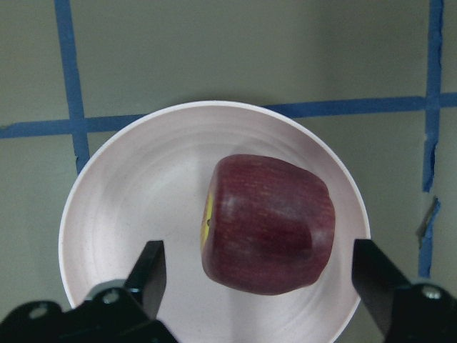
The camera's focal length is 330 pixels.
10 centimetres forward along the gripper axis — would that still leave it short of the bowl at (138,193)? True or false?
False
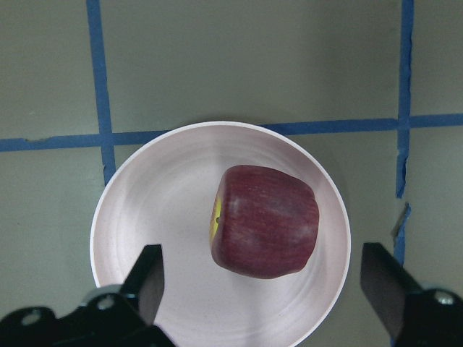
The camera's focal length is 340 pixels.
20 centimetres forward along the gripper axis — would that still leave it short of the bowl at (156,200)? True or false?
False
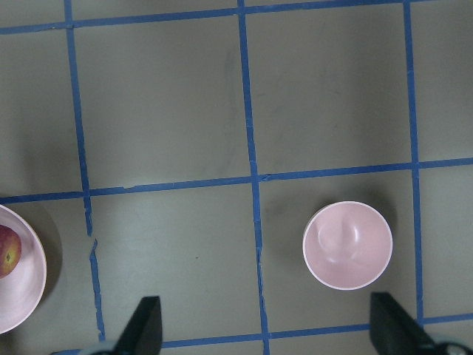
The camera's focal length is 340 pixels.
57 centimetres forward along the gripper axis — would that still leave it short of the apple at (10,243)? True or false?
False
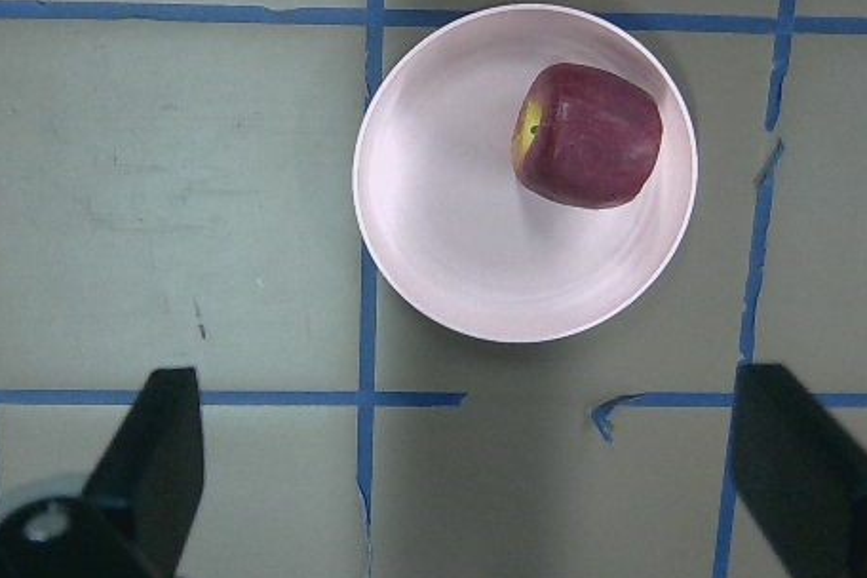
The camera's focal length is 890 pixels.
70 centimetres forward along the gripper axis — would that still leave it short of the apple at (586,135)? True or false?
False
